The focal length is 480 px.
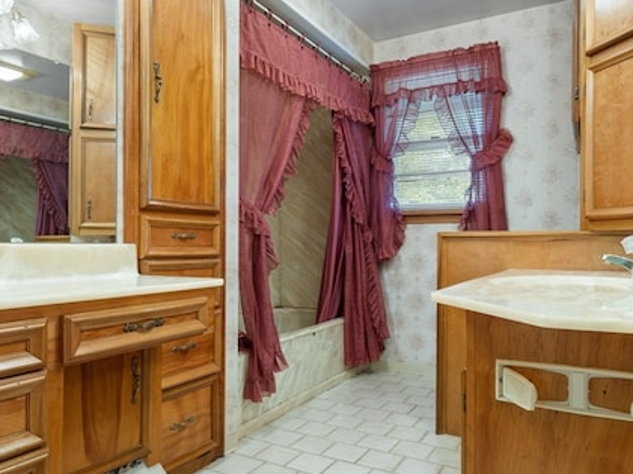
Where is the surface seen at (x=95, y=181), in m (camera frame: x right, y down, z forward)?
(-0.85, -0.21, 1.81)

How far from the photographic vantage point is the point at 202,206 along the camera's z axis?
2.12 m

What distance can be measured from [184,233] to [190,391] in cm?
69

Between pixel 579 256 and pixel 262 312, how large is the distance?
1.56 m

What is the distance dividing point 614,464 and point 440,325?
1532mm

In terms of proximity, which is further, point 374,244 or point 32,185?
point 374,244

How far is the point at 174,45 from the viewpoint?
6.63ft

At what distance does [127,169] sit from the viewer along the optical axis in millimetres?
1853

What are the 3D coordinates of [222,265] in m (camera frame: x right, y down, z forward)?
(-0.45, 0.14, 2.25)

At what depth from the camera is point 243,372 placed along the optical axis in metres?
2.43

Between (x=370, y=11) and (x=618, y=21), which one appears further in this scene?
(x=370, y=11)

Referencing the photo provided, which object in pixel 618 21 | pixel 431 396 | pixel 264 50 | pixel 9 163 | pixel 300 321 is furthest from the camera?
pixel 300 321

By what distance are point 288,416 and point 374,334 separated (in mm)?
1163

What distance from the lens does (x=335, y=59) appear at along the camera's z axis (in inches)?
140

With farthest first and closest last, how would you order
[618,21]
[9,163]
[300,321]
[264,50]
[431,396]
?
[300,321] > [431,396] > [264,50] > [618,21] > [9,163]

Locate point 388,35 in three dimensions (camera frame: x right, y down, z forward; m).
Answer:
(0.55, -1.56, 3.89)

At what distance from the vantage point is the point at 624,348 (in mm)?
1101

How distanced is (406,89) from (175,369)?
276 centimetres

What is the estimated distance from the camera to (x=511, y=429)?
1.25 metres

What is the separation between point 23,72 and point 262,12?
1.48 meters

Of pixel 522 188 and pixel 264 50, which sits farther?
pixel 522 188

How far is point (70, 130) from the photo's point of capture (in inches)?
68.9

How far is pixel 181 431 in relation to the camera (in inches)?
77.5
